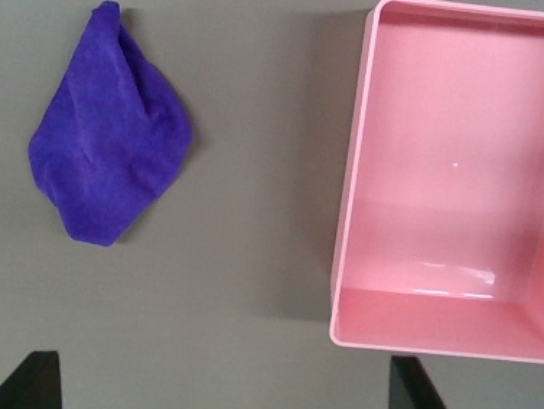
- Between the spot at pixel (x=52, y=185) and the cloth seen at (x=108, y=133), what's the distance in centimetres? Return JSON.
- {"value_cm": 8.3}
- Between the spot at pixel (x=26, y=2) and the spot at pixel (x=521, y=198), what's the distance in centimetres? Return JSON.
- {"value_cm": 54.7}
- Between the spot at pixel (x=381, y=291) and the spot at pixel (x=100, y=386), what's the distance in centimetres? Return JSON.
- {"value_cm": 35.5}
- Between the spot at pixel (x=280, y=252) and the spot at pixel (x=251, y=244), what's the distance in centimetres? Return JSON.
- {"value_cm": 3.3}
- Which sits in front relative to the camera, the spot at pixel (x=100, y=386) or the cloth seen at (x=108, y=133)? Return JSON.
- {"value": "cloth seen at (x=108, y=133)"}
